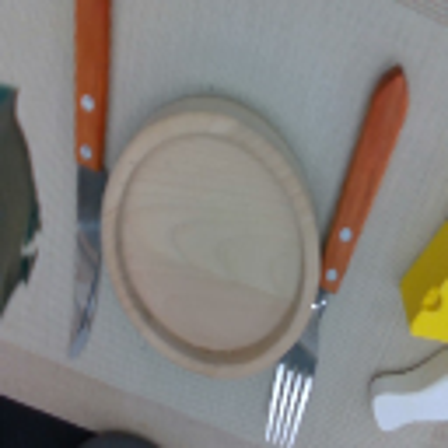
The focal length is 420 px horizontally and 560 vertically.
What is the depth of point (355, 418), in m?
0.311
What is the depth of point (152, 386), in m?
0.315
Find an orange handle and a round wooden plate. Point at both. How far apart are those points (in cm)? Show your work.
Orange handle: pixel (386, 113), depth ≈ 20.8 cm
Round wooden plate: pixel (211, 246), depth ≈ 25.3 cm
Offset across the image ≈ 9.9 cm
Depth offset = 25.3 - 20.8 = 4.5 cm
Total distance = √(offset across the image² + depth offset²) = √(9.9² + 4.5²) = 10.9 cm
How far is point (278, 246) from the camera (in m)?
0.250
